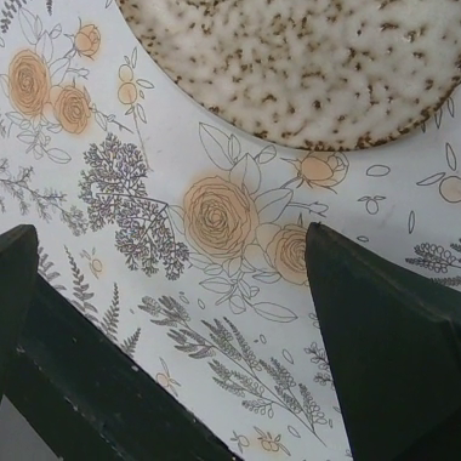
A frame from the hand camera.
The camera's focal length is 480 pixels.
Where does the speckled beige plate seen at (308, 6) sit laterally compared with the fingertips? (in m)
right 0.05 m
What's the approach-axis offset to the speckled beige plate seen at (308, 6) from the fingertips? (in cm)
8 cm
